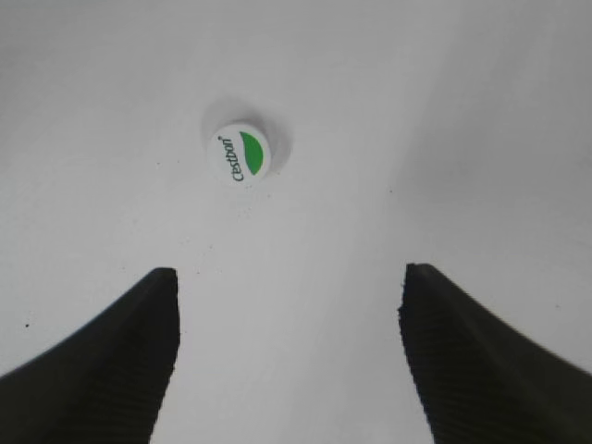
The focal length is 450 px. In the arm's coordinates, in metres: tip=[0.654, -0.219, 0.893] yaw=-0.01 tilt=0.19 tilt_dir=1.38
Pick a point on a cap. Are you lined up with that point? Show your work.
Cap: at (242, 153)
Going straight down, the gripper lands at: (282, 206)
Gap right in the picture ≈ -0.017 m
Gap up in the picture ≈ 0.028 m
Picture right, in the arm's axes = (cos(yaw), sin(yaw)) = (cos(-0.01), sin(-0.01)) = (1.000, -0.010)
Picture up, in the arm's axes = (-sin(yaw), cos(yaw)) = (0.010, 1.000)
Move = gap right × picture right + gap up × picture up = -0.017 × (1.000, -0.010) + 0.028 × (0.010, 1.000) = (-0.017, 0.028) m
Target = tip + move = (0.654, -0.219) + (-0.017, 0.028) = (0.637, -0.191) m
Distance to move = √((-0.017)² + 0.028²) = 0.033 m
Lined up (within 0.02 m)? 0.033 ≥ 0.02, so no
